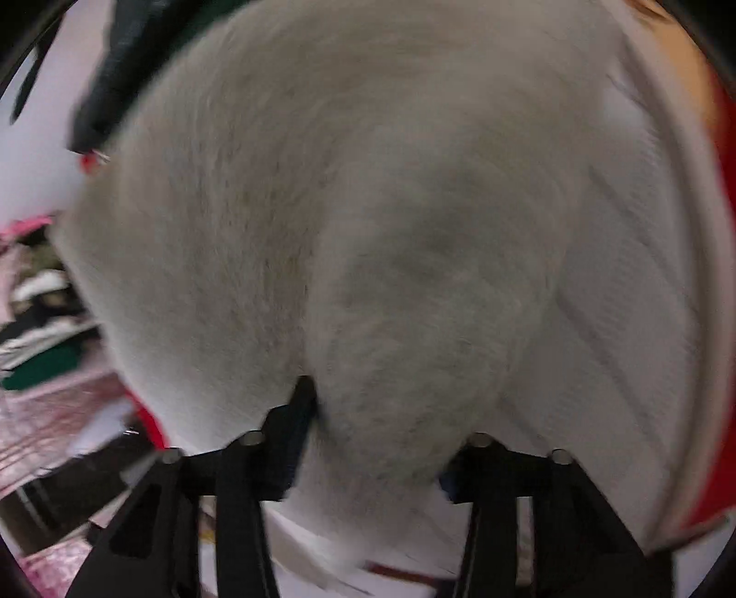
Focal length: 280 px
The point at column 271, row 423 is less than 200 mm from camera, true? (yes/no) yes
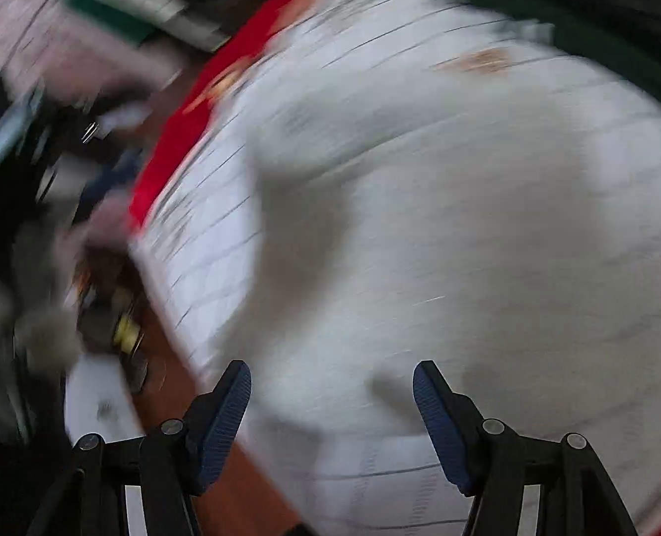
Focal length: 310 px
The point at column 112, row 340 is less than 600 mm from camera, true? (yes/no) no
